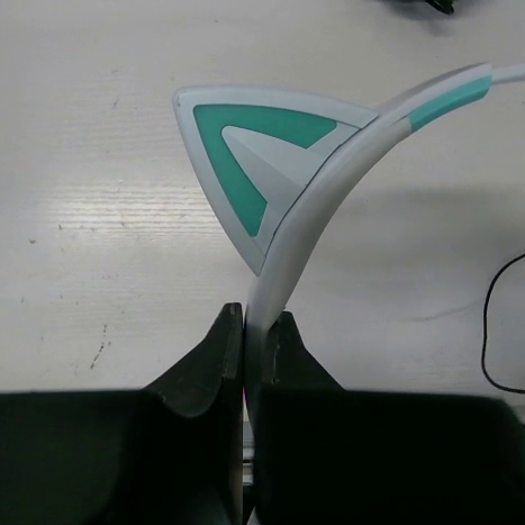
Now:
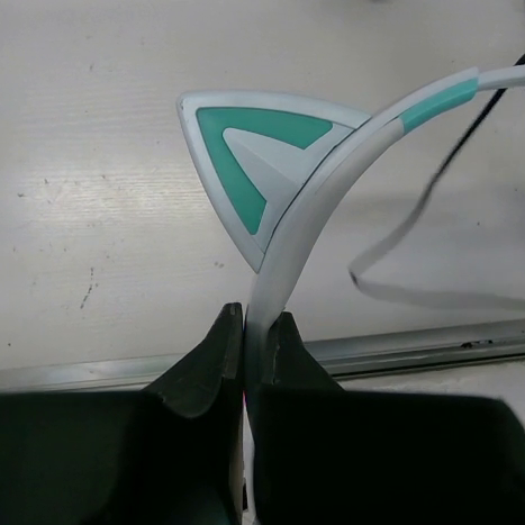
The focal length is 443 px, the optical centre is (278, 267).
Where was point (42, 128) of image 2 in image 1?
[58, 169]
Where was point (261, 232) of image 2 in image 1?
moved
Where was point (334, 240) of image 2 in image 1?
[378, 302]
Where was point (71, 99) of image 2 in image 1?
[91, 138]
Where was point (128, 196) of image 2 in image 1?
[149, 246]
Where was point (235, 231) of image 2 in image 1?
moved
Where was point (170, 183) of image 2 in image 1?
[195, 233]
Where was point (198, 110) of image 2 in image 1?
moved
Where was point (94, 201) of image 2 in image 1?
[111, 251]
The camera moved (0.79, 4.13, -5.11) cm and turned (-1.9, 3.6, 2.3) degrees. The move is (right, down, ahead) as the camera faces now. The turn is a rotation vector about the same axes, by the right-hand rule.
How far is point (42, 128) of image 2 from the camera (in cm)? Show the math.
Same point in image 1: (58, 169)
Lens distortion: small
With the camera's turn undone = (58, 169) rotated by (1.9, -3.6, -2.3) degrees = (16, 160)
Disparity in y = 160 − 128 = 32 px
Pixels from centre = 160 − 267 = -107 px
Depth = (focal length × move down − pixels from centre × move ahead) / disparity = (443 × 4.13 − (-107) × (-5.11)) / 32 = (1829.59 − 546.77) / 32 = 1282.82 / 32 = 40.1 cm
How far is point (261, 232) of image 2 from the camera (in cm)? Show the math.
Same point in image 1: it moved, so can't triangulate
Depth by eye ≈ 12.5 cm
